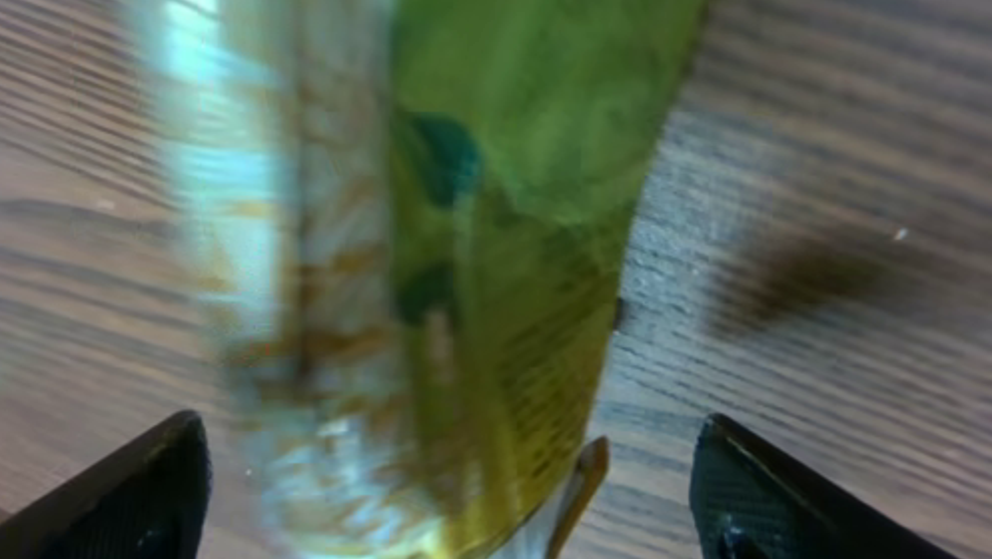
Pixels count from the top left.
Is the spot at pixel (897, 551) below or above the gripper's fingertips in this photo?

Below.

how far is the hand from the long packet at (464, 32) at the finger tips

63 millimeters.

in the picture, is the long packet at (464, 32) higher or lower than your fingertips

Higher.

